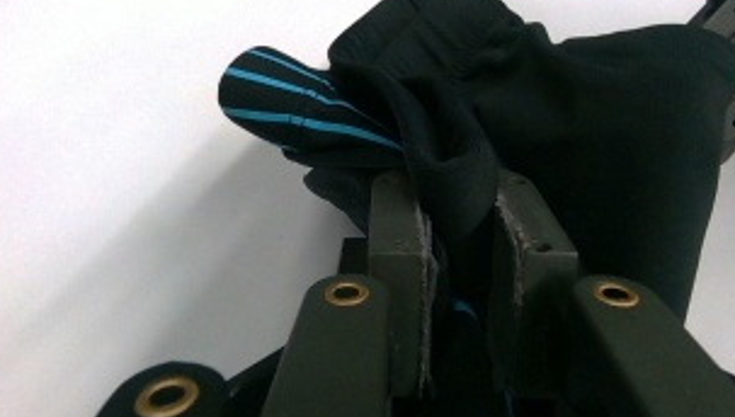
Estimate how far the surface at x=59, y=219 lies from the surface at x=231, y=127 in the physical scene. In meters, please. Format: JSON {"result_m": 0.083}
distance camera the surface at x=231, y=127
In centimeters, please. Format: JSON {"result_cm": 26.1}
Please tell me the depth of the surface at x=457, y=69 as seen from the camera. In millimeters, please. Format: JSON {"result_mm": 126}
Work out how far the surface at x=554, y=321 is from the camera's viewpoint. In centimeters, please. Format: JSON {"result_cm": 7.7}
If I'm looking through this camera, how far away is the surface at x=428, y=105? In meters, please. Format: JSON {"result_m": 0.100}
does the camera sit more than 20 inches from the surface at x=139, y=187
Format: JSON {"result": false}
